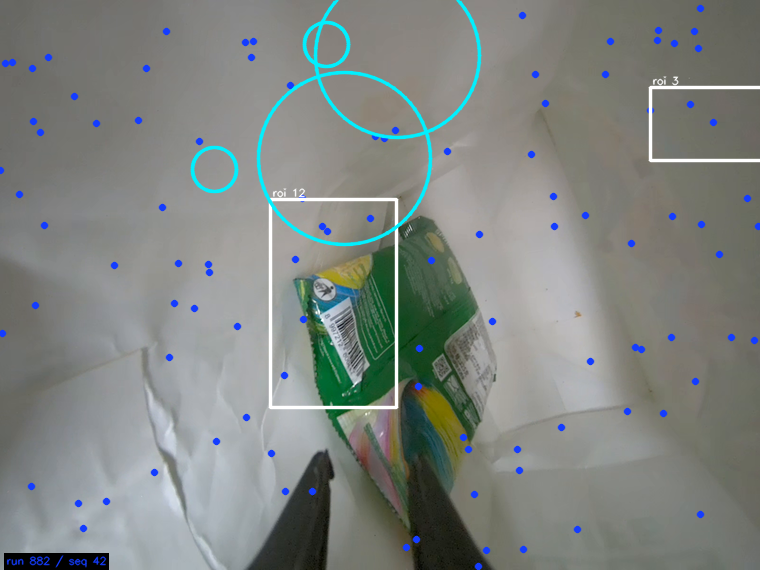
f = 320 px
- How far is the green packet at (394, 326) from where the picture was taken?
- 6.3 inches
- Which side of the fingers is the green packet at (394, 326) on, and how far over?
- Right: 0.3 inches
